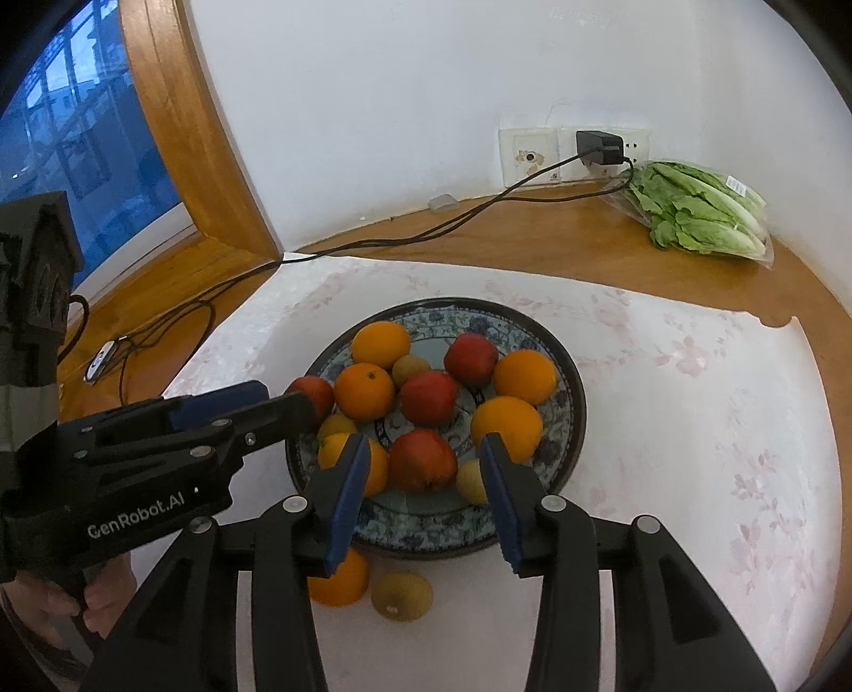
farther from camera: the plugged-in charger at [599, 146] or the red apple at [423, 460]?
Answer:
the plugged-in charger
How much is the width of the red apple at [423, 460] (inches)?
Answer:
around 1.3 inches
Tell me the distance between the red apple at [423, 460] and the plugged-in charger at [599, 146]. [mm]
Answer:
around 419 millimeters
